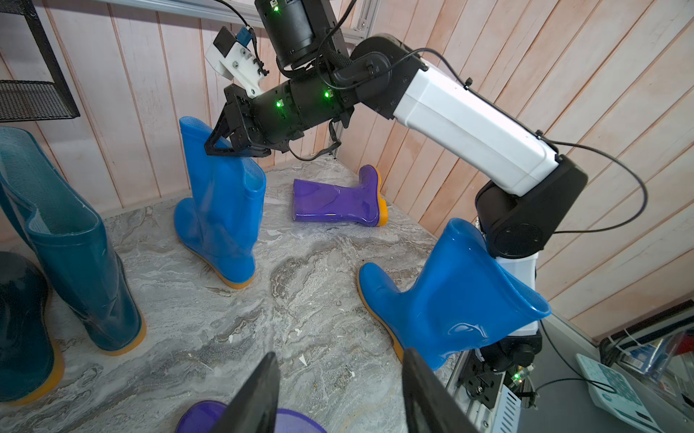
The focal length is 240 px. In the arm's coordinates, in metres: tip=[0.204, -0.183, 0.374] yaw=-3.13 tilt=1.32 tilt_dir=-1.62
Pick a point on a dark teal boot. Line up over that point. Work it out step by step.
Dark teal boot: at (54, 220)
Spot straight below the gripper: below the image
Error right in the image ~ -0.226 m
Error up in the image ~ 0.117 m
Image right, in the arm's axes = (cos(yaw), sin(yaw)) = (cos(-3.13), sin(-3.13)) = (-1.000, -0.012)
Image up, in the arm's axes = (-sin(yaw), cos(yaw)) = (0.012, -1.000)
Move = error right * image right + error up * image up = -0.226 * (-1.000, -0.012) + 0.117 * (0.012, -1.000) = (0.227, -0.114) m
Target = tip + move = (0.204, -0.183) + (0.227, -0.114) = (0.431, -0.297) m
Length of the move = sqrt(0.227**2 + (-0.114)**2) = 0.254 m
Lined up already (within 0.02 m)? 0.254 >= 0.02, so no
